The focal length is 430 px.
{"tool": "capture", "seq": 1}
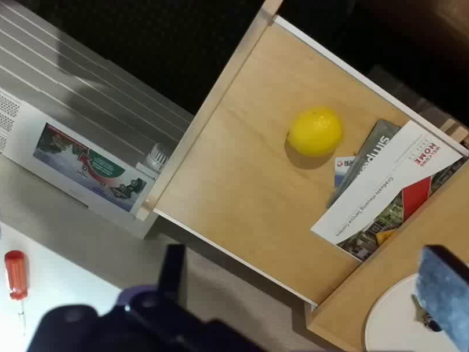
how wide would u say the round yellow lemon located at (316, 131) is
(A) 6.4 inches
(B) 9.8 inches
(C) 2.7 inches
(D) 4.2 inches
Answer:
C
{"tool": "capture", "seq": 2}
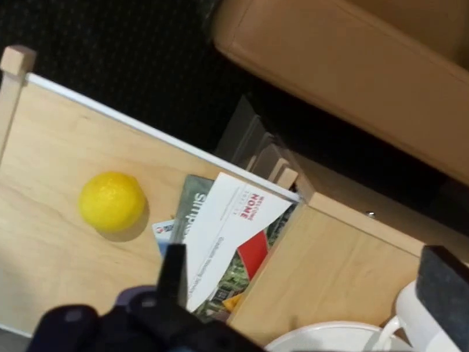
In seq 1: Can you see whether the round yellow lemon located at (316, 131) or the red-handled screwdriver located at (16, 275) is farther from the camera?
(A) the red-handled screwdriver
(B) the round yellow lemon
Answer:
A
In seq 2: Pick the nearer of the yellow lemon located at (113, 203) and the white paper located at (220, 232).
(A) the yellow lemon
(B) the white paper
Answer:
A
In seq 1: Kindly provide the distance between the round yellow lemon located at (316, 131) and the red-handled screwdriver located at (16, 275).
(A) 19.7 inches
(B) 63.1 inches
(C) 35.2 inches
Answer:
A
